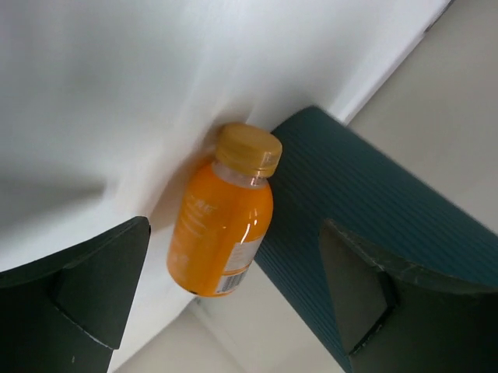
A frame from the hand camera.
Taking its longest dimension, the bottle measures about twelve centimetres.
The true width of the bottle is six centimetres.
